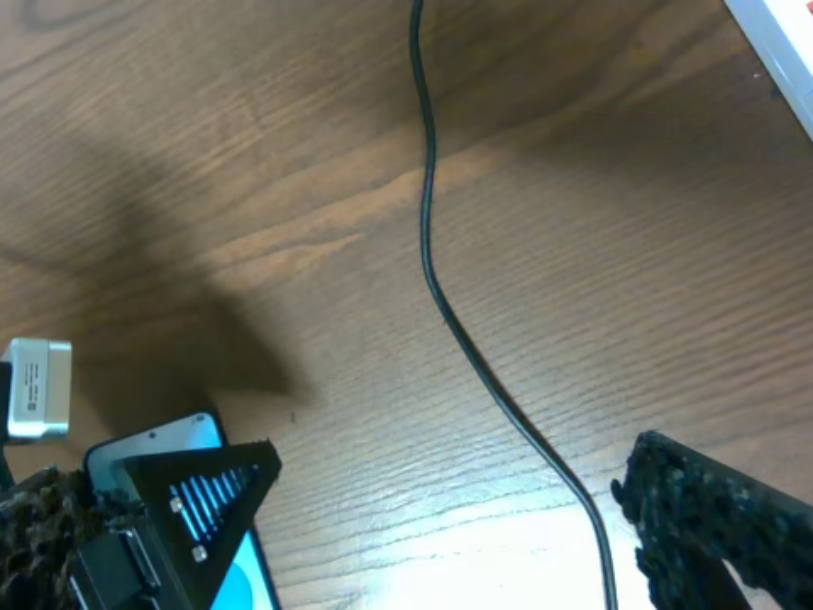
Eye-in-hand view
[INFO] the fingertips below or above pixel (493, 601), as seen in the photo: above
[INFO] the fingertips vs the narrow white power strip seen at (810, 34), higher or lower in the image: lower
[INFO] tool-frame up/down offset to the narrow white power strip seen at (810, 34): up: 7.8 cm
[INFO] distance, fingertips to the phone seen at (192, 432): 23.7 cm
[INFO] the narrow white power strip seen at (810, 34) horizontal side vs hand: right
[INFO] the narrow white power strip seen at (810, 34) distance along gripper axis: 17.7 cm
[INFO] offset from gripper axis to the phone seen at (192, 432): left: 8.0 cm; down: 12.8 cm
